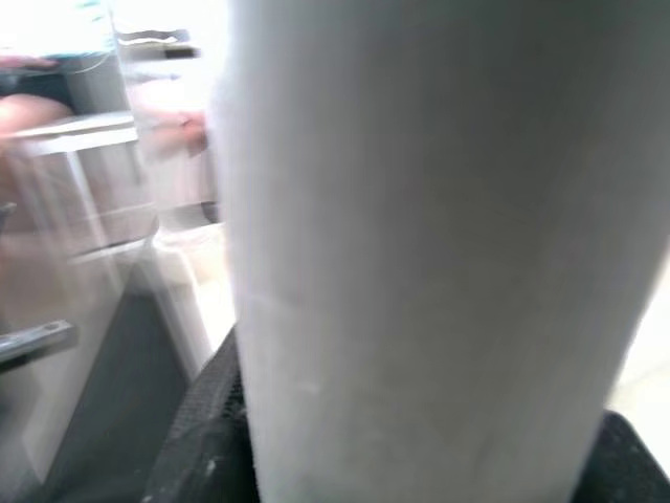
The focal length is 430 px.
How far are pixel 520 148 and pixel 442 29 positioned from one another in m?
0.014

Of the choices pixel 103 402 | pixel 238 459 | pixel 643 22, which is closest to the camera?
pixel 643 22

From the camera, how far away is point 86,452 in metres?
0.259

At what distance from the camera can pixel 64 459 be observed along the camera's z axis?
255 millimetres

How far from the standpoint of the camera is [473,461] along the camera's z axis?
0.061 m

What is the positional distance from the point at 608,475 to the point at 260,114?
0.070 m

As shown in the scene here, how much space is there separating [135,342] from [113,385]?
42 millimetres

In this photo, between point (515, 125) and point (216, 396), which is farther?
point (216, 396)

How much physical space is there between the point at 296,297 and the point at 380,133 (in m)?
0.023

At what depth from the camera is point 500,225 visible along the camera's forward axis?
4.7cm

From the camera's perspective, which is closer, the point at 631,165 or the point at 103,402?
the point at 631,165

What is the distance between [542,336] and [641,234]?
0.017 m

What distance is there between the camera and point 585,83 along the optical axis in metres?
0.042

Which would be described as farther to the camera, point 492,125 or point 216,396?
point 216,396

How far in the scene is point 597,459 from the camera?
0.064 meters

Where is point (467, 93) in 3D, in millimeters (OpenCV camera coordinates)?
(13, -15, 42)

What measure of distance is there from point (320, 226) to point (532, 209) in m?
0.024

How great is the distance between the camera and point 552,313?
52mm

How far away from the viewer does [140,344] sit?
33.4 cm

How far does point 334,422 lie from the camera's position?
0.061 meters

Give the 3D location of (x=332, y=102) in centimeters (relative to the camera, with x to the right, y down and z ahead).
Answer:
(0.0, -1.5, 4.4)

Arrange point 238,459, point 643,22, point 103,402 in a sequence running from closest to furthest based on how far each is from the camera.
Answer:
point 643,22 < point 238,459 < point 103,402

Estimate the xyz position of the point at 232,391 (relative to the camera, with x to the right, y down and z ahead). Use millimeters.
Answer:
(-16, 23, 67)
